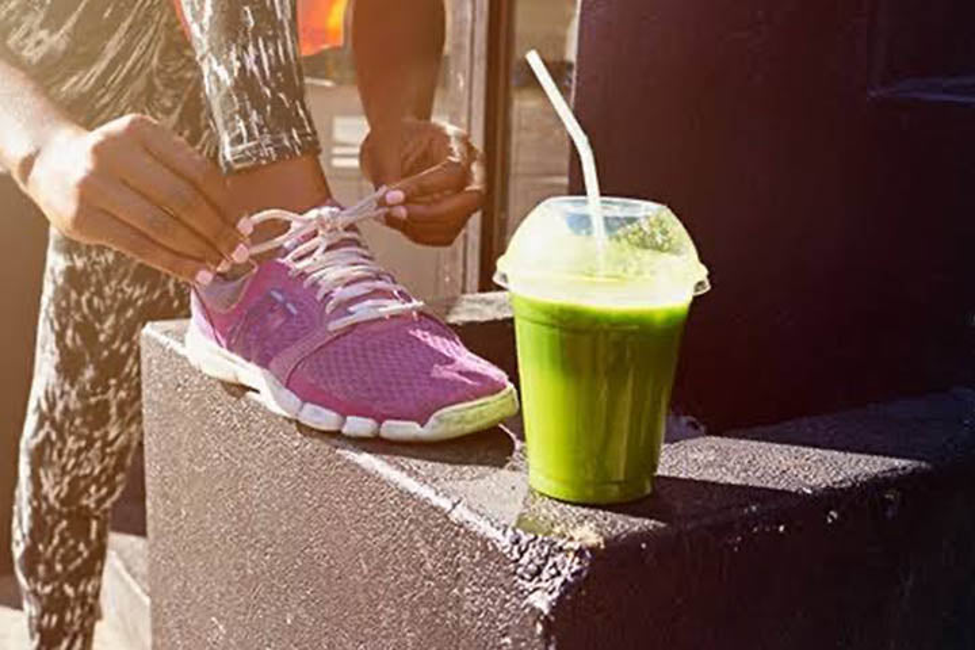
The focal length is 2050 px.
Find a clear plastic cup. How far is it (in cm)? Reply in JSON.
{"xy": [597, 340], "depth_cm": 96.3}
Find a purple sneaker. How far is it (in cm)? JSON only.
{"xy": [343, 339], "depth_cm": 115.2}
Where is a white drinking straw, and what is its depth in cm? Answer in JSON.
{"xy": [580, 148], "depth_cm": 96.4}
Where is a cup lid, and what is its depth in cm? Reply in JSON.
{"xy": [624, 264], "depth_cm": 96.4}
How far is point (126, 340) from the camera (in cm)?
150.7
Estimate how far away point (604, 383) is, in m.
0.971
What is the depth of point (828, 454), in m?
1.114
